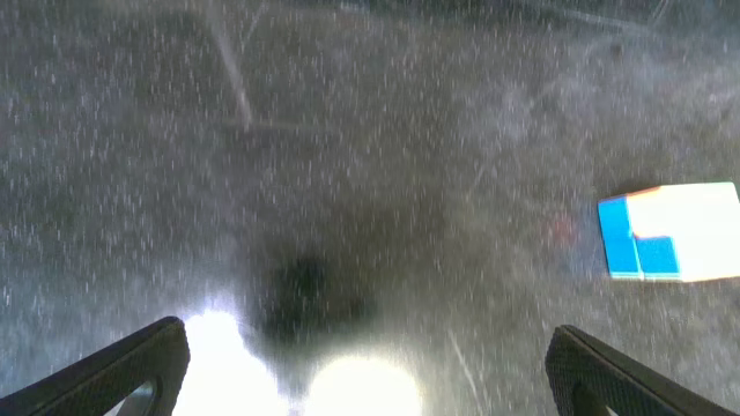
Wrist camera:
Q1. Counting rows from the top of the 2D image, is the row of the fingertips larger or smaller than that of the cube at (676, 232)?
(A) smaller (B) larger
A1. (B)

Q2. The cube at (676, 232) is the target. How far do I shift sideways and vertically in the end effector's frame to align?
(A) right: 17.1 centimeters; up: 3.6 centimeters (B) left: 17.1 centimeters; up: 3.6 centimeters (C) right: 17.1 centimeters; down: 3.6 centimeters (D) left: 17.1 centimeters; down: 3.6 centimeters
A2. (C)

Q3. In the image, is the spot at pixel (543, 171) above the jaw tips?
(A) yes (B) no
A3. (A)

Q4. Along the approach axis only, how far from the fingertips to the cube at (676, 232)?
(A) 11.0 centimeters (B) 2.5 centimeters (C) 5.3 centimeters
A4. (A)

